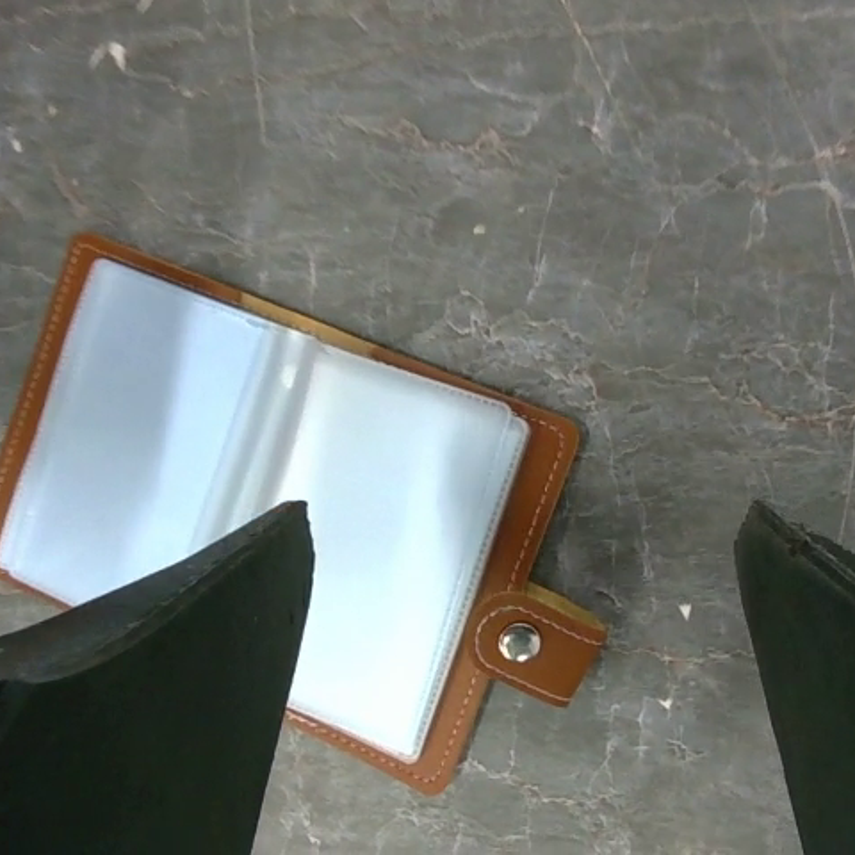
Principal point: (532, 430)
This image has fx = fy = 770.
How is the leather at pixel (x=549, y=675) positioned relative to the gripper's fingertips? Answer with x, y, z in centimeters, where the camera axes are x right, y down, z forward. 0.6, 4.0, 2.9
